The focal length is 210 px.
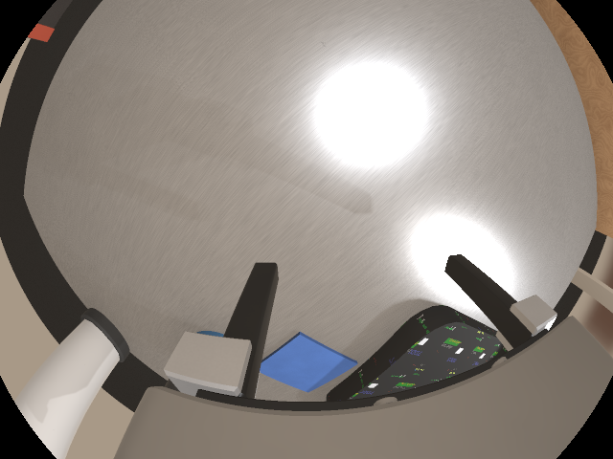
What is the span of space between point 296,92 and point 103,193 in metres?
0.18

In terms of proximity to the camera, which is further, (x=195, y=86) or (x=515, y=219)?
(x=515, y=219)

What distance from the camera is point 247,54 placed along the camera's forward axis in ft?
0.33

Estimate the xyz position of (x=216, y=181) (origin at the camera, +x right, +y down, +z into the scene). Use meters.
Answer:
(-0.059, -0.032, 0.128)

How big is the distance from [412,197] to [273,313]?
0.14 meters

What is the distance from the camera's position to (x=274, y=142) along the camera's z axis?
122 mm

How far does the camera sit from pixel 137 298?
15.9 cm

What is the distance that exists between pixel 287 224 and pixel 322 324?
0.298 ft

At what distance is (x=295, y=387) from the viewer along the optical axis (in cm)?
19.1

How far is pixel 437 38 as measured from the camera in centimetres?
9.3

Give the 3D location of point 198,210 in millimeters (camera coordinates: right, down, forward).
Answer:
(-75, -13, 134)

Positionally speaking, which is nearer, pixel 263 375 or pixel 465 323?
pixel 465 323

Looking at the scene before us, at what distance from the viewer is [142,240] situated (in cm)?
14.0

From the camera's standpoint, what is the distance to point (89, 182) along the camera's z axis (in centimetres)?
12.1

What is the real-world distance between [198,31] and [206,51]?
2.5 centimetres

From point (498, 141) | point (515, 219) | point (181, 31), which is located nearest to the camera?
point (181, 31)

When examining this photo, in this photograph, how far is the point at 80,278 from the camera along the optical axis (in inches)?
6.08
